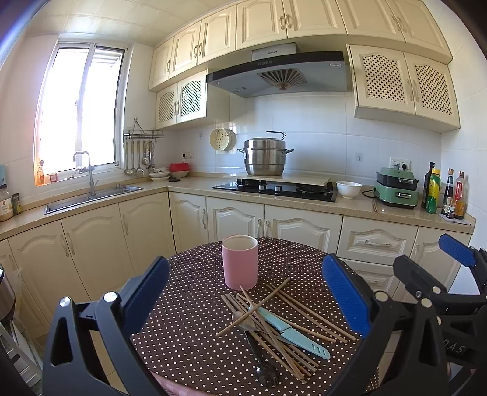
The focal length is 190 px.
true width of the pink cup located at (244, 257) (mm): 77
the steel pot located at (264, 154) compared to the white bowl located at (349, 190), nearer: white bowl
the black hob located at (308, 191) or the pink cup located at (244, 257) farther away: black hob
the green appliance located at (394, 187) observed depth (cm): 72.9
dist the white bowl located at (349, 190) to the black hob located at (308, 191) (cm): 26.8
